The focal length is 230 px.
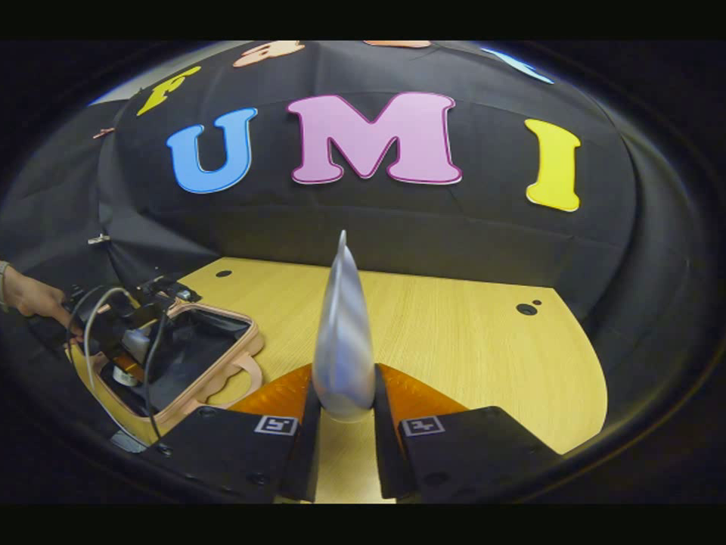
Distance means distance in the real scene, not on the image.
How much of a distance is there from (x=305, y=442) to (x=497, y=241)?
602 millimetres

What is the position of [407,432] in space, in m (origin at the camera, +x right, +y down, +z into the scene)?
(0.018, 0.063, 0.060)

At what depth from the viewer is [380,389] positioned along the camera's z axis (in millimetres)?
106

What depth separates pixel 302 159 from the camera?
483 mm

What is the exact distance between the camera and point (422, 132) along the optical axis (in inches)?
15.51

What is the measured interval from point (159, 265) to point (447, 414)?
97.5 centimetres

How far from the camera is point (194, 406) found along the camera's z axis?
0.180 meters

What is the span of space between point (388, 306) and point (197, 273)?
678 millimetres

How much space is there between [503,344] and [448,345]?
126 millimetres

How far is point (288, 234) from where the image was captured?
629 mm

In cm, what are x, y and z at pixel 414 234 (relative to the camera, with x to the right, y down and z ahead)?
(12.9, -10.9, 55.4)

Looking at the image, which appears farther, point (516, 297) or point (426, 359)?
point (516, 297)

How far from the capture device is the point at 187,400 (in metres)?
0.172

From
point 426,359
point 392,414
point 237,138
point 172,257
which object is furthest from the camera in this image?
point 172,257

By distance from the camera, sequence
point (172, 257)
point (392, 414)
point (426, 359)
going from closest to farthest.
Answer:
point (392, 414) < point (426, 359) < point (172, 257)

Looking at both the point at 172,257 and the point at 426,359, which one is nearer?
the point at 426,359

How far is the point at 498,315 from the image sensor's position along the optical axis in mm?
445

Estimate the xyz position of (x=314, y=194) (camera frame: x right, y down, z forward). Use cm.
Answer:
(-11.6, -22.7, 53.9)

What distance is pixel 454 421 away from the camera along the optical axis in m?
0.063

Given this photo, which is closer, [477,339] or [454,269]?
[477,339]

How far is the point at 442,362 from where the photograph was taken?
33.1 cm

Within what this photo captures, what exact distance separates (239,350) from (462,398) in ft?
1.126

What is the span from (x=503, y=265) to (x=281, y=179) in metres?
0.644
